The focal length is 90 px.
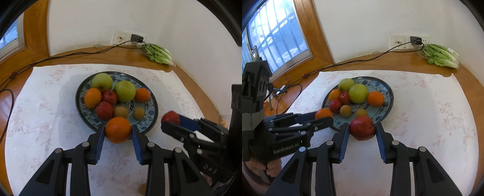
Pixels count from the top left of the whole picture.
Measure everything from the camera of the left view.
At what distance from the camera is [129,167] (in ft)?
0.414

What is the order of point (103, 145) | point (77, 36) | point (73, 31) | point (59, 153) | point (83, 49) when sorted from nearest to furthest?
point (59, 153) < point (103, 145) < point (73, 31) < point (77, 36) < point (83, 49)

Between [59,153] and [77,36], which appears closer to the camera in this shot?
[59,153]

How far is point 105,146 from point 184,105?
11.06 inches

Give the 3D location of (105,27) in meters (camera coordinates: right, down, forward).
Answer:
(-0.064, -0.369, 0.341)

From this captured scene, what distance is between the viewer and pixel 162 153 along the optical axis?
0.208 ft

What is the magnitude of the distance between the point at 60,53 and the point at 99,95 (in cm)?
32.7

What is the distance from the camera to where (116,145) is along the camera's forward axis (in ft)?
0.479

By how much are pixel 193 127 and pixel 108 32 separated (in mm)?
510

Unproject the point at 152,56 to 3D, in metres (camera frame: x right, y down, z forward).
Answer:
(0.187, -0.259, 0.433)

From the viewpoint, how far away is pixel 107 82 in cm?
17.7

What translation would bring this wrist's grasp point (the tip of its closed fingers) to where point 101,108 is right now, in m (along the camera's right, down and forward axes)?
(-0.025, -0.027, 0.014)

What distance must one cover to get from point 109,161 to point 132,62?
0.359m

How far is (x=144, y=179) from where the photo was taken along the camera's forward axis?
0.116 m

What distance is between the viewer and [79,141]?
135mm

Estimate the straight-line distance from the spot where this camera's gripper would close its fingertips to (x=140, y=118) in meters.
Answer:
0.064

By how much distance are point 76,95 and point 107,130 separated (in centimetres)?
9.9

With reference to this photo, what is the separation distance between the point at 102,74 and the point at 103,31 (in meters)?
0.347

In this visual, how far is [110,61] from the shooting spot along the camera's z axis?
33.0cm

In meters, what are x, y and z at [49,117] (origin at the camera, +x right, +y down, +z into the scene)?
(-0.130, 0.027, 0.142)

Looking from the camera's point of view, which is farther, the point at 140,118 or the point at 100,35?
the point at 100,35

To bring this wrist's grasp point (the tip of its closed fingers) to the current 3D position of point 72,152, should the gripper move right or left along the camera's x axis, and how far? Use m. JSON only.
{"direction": "left", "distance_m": 0.042}

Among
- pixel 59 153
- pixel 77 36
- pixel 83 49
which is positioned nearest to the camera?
pixel 59 153

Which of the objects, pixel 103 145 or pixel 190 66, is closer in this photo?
pixel 103 145

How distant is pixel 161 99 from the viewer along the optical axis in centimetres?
24.9

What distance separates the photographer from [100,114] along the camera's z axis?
144 mm

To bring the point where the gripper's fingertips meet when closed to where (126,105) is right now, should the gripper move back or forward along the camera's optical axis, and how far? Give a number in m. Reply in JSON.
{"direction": "forward", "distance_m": 0.068}
